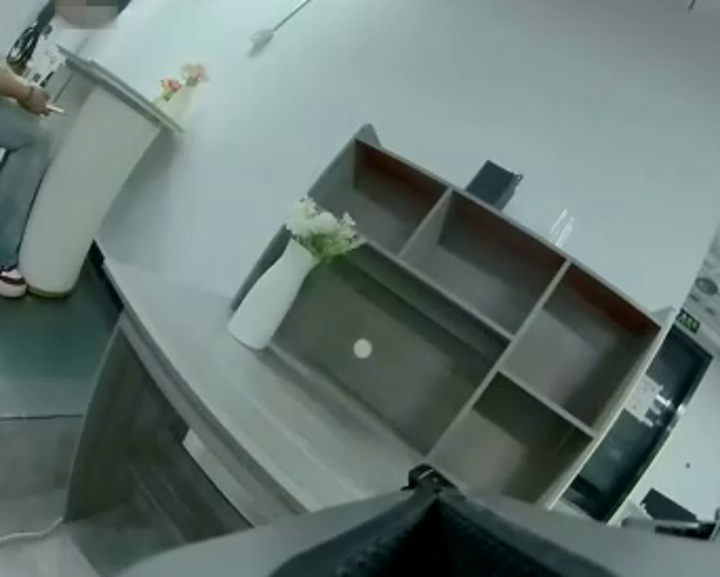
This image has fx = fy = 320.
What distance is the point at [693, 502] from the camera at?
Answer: roughly 1696 millimeters
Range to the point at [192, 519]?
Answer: roughly 619 millimeters
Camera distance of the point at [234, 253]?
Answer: roughly 1090 millimeters
